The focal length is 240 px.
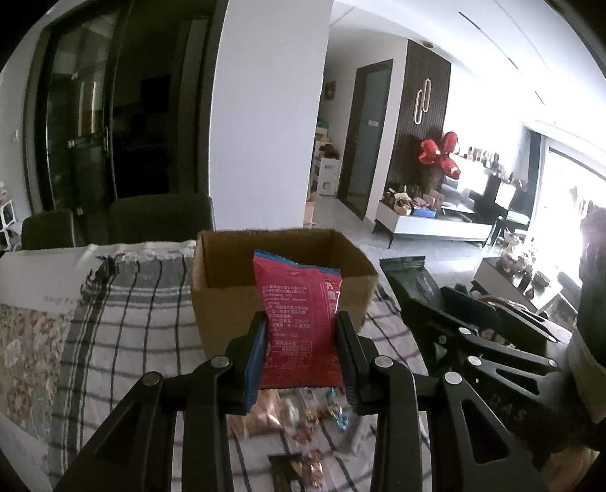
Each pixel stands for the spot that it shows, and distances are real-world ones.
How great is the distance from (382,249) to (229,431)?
7.417ft

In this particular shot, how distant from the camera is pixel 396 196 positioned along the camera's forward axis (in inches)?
87.24

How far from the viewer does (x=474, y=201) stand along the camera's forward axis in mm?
2833

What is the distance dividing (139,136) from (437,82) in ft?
9.388

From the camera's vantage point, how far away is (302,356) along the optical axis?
0.347ft

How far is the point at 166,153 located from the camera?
1238mm

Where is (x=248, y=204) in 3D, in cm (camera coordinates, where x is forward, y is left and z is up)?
(138.1, 32.9, 25.1)

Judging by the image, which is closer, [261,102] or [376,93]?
[261,102]

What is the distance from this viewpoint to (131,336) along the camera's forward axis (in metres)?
0.306

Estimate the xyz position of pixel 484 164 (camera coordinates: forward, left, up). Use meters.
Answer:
(2.434, -2.523, 1.181)

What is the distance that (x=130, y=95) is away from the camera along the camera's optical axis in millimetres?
935

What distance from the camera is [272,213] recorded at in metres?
1.454

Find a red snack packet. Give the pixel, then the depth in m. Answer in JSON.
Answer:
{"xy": [298, 316], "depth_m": 0.112}

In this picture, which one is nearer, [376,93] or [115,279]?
[115,279]

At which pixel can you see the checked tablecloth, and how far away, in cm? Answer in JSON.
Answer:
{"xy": [123, 323], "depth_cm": 32.4}

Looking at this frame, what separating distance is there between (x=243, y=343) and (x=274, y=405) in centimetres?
22.2

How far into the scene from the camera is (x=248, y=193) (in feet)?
4.418

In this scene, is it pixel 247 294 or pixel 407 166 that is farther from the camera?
pixel 407 166

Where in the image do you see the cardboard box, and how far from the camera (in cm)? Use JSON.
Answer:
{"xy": [228, 312], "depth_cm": 24.6}

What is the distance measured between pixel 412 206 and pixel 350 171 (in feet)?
4.745
